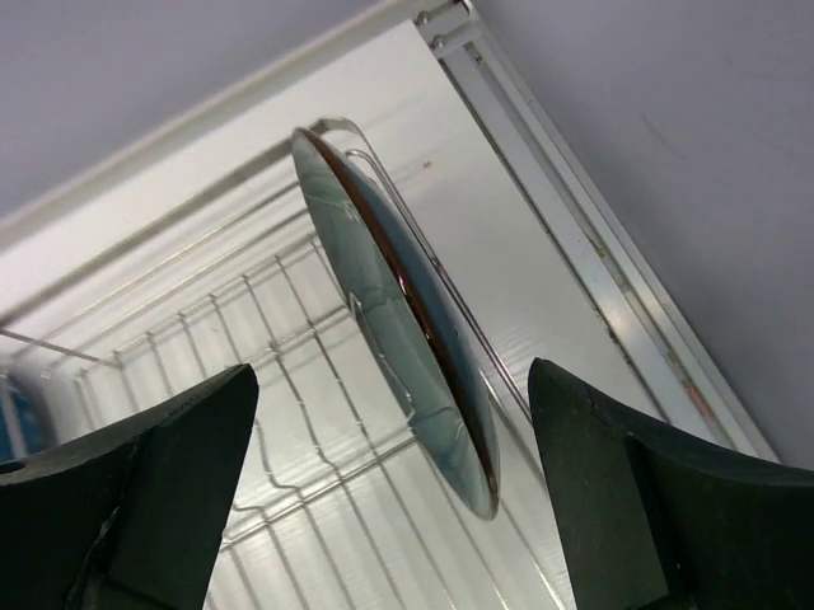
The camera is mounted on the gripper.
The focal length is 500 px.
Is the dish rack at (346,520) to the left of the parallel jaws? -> Yes
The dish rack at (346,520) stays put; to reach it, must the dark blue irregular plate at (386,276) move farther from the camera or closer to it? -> Farther
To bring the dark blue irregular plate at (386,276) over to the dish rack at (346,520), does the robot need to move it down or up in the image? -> Down
